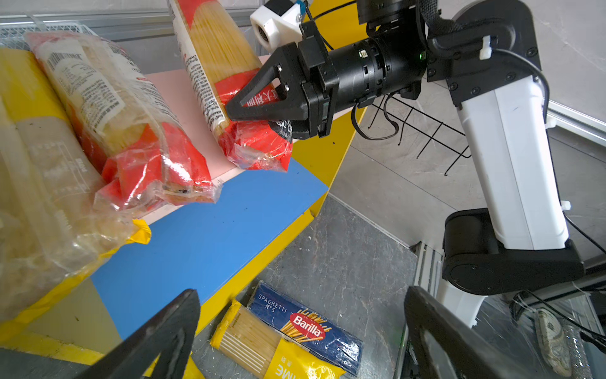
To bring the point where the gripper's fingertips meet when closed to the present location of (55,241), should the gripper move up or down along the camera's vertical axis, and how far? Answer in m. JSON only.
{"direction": "up", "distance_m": 0.021}

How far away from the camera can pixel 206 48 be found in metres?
0.22

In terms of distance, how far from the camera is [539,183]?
205 millimetres

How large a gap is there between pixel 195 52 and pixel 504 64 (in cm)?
28.3

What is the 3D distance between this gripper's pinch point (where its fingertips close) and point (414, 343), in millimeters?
50

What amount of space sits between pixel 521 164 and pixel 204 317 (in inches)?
22.61

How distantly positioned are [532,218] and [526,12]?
0.18m

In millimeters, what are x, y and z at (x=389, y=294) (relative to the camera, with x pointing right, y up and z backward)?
(241, -299, -591)

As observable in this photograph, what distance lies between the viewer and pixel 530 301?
606 millimetres

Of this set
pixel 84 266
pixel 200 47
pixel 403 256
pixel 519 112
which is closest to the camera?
pixel 84 266

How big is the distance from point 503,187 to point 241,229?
1.404 feet

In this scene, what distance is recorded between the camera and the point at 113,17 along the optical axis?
34.6cm

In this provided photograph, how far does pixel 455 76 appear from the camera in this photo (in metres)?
0.18

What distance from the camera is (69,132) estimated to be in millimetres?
155

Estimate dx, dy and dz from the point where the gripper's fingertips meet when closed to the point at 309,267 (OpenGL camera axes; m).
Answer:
(0.018, -0.177, -0.494)

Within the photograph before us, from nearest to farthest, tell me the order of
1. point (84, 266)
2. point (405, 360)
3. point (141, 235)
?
point (84, 266)
point (141, 235)
point (405, 360)

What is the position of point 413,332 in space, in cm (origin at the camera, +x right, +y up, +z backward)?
(4.6, -6.0, -8.8)

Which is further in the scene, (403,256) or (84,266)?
(403,256)

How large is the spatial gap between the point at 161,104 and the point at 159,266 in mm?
316

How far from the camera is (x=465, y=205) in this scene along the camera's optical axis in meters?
0.60

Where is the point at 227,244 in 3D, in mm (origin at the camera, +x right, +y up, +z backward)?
(-154, -123, -430)

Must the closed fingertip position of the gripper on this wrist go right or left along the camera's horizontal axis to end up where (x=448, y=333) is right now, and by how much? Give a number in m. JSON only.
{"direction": "right", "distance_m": 0.048}

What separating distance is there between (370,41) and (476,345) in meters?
0.22

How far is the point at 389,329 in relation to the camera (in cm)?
53.5

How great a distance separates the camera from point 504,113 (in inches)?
7.50

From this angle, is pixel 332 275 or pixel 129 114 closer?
pixel 129 114
